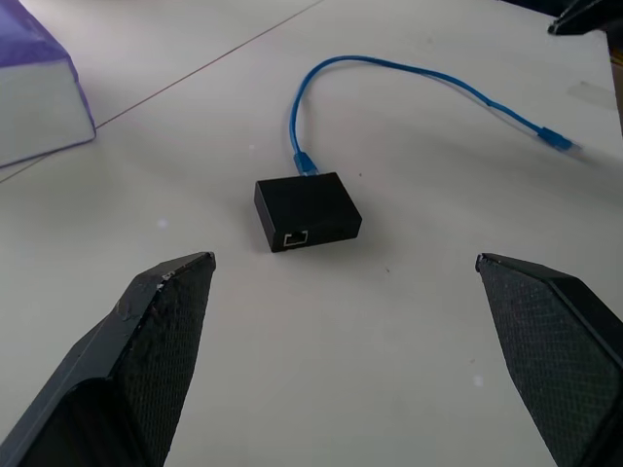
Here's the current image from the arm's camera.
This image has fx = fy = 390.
which farther point (171, 407) or point (140, 88): point (140, 88)
straight-line distance point (117, 165) to point (140, 88): 89 mm
estimated depth of point (509, 116): 349 mm
farther from lens, point (364, 231) or point (251, 56): point (251, 56)
point (117, 165) camera distance: 236 mm
measured depth of point (152, 351): 66 mm
